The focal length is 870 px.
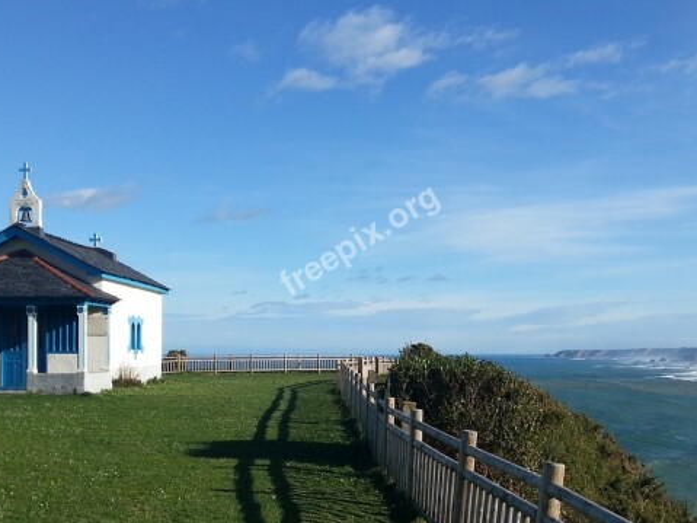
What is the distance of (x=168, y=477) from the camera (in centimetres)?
1148

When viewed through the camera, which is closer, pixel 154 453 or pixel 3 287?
pixel 154 453

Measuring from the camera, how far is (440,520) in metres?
8.27

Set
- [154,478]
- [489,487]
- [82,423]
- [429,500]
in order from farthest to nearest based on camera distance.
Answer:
[82,423] → [154,478] → [429,500] → [489,487]

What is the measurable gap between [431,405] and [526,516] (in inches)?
351

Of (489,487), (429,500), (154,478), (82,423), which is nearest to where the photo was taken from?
(489,487)

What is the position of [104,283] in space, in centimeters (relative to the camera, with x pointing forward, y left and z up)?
(2788, 770, -72)

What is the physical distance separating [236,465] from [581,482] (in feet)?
17.8

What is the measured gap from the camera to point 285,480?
11.4 metres

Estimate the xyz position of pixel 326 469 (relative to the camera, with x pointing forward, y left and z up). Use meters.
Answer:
(12.44, 0.31, -3.01)

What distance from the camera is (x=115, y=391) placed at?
26253mm

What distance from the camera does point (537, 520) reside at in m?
5.68

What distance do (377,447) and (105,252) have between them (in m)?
22.8

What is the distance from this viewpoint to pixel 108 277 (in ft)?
90.6

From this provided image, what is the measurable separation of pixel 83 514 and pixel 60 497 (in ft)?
3.32

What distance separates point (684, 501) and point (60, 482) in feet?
35.0

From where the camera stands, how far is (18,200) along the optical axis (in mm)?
28706

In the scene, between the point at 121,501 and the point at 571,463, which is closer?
the point at 121,501

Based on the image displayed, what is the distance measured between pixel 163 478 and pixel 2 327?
16630mm

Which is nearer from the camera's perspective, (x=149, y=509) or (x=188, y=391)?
(x=149, y=509)

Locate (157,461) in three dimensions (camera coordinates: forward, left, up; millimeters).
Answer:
(12851, 2802, -2949)

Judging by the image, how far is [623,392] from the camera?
57.8 metres

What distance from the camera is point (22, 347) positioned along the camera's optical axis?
25.9 metres
